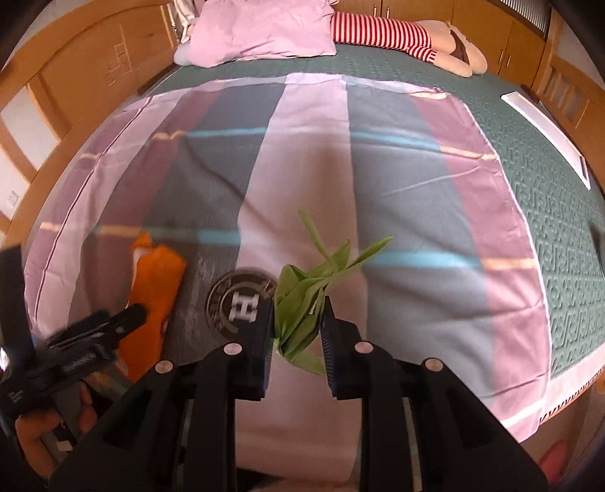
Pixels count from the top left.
Point 310,149 vs the crumpled green wrapper near 303,303, which is nearer the lens?

Going with the crumpled green wrapper near 303,303.

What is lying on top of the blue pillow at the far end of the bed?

The pillow is pink, not blue.

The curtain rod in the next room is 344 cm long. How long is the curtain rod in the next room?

The curtain rod is 344 cm long.

Which is closer to where the photo was taken from, point 448,190 or point 306,399?

It looks like point 306,399 is nearer.

Say how far point 430,87 is from the crumpled green wrapper near 303,303.

Best guess: 65 centimetres.

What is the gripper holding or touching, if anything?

It appears to be holding a crumpled green item that looks like leaves or a thin wrapper between its jaws.

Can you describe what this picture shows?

A gripper with black jaws is over a bed with a striped sheet on a green mattress, with a green leafy-looking item at its tips, an orange item to the left, and a pink pillow at the far end.

